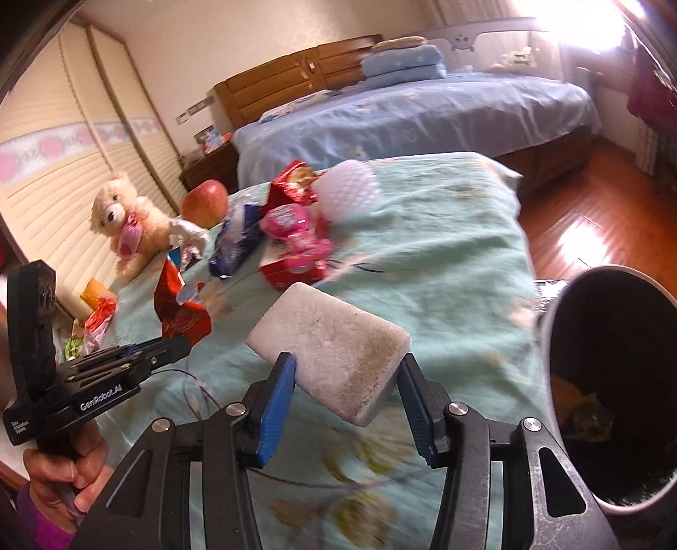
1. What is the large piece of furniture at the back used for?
It is a bed, used for sleeping and resting.
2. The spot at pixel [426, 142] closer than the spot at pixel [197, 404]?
No
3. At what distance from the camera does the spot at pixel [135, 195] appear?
Roughly 40.0 centimetres
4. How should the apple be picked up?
Grip it gently around its sides so that it doesn't bruise or roll away.
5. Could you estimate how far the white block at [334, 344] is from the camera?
Roughly 11.5 centimetres
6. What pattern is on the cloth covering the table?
The pale green cloth has a printed pattern of leaves and thin stems.
